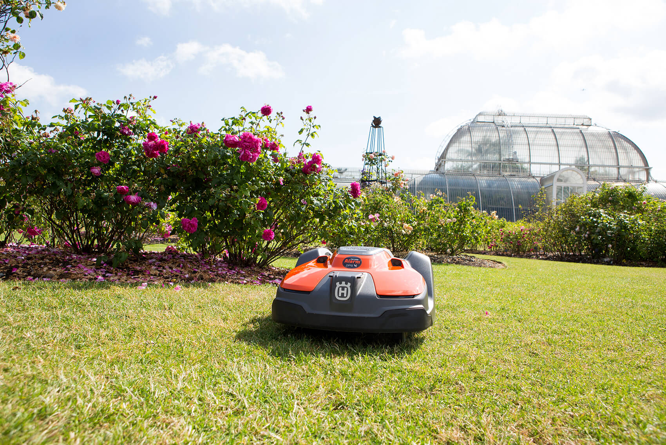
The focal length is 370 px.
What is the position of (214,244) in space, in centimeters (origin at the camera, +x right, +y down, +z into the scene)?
(-165, 31, 511)

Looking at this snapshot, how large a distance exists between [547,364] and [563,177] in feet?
80.0

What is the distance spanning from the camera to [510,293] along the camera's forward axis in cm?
466

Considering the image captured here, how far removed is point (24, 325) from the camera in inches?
91.5

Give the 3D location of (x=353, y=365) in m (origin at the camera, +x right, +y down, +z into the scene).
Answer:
(0.12, 0.83, 2.12)

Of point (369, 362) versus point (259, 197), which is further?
point (259, 197)

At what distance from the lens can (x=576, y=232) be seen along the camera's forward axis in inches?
443

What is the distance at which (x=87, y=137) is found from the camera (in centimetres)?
416

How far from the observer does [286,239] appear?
17.2ft

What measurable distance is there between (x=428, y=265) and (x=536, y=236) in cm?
1182

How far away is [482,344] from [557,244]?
11.8 meters

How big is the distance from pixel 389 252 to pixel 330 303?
99cm

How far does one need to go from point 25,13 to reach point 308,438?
4714 millimetres

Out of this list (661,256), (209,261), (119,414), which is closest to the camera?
(119,414)

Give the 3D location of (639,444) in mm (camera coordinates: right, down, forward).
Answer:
(1211, 873, 1443)

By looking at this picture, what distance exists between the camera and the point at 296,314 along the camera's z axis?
2.39 metres

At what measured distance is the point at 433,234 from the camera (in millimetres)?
9445

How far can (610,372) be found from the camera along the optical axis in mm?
2125

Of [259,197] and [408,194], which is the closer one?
[259,197]

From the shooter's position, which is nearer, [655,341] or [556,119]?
[655,341]

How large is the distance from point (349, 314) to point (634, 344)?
2.13 meters

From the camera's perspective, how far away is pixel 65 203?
4398 mm

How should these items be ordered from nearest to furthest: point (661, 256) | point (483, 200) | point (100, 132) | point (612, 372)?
point (612, 372)
point (100, 132)
point (661, 256)
point (483, 200)
